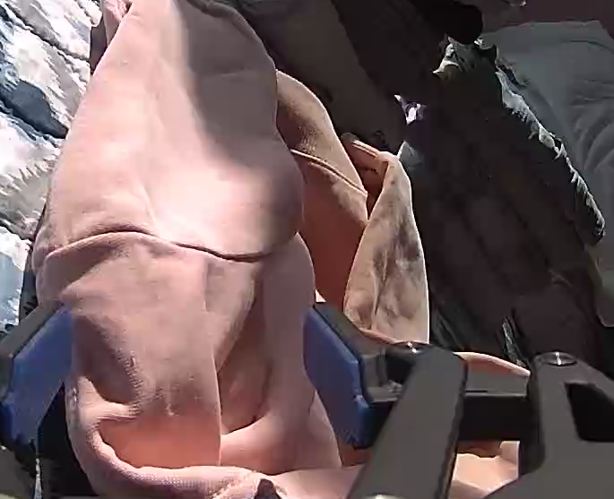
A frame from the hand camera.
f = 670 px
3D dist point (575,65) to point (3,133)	110.4 centimeters
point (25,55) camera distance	21.8 centimeters
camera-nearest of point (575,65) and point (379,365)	Point (379,365)
